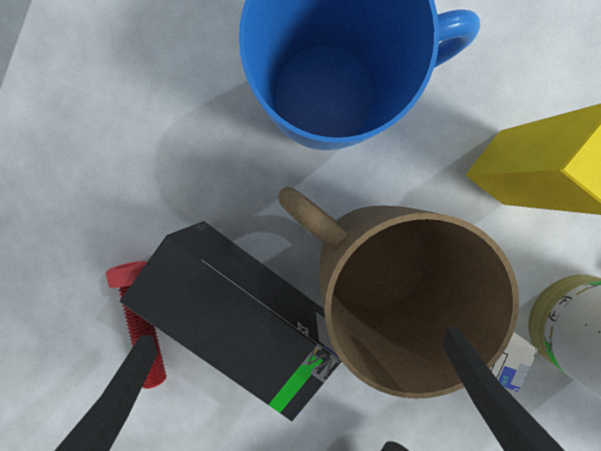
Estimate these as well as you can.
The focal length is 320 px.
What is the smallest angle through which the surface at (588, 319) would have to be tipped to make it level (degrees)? 90°
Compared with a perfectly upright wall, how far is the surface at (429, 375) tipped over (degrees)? 0°
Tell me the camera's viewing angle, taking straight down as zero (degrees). 7°
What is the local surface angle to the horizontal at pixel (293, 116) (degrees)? 0°
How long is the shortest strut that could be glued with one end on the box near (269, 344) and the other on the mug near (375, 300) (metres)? 0.010 m
